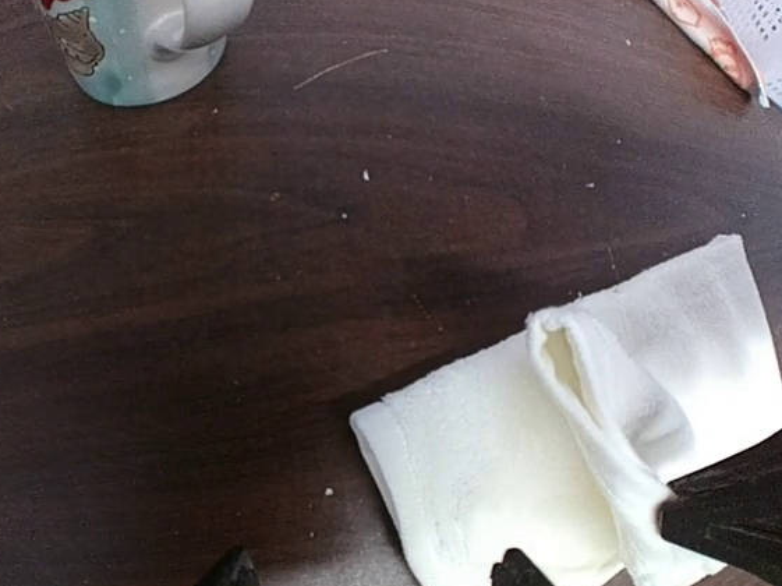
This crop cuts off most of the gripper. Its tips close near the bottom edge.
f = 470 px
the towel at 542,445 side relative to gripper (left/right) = right
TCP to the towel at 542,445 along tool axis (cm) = 7.3
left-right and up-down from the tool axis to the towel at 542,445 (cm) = 6.5 to the right, 2.3 down
